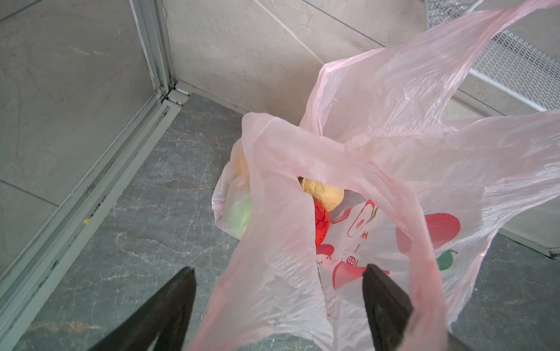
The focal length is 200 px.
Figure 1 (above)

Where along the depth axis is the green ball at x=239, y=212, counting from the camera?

About 27.7cm

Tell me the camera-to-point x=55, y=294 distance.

About 23.9cm

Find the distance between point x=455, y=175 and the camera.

About 17.6cm

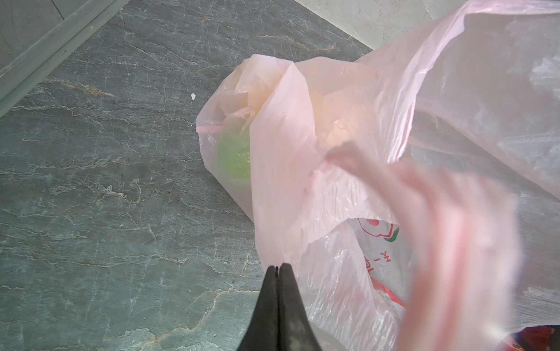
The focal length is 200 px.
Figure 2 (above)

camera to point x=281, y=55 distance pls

About 36.8cm

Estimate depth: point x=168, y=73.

About 28.3cm

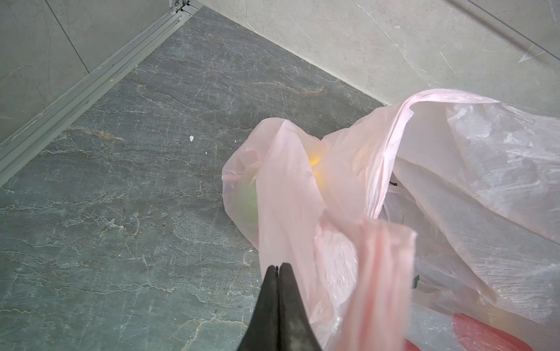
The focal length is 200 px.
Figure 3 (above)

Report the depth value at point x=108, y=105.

About 30.7cm

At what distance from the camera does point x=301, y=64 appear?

About 49.2cm

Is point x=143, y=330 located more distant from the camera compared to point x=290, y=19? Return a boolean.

False

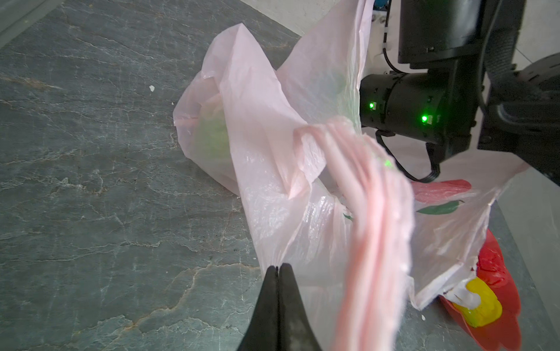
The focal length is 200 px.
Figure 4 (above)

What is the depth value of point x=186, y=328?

About 19.5cm

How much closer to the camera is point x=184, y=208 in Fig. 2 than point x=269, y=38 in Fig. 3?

26.7cm

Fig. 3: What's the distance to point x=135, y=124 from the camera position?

About 30.7cm

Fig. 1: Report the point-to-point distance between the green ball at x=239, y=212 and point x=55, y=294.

About 23.7cm

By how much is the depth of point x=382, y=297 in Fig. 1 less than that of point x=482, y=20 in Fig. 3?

29.8cm

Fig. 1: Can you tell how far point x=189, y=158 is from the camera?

About 35.8cm

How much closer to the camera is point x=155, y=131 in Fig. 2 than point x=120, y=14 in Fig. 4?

6.1cm

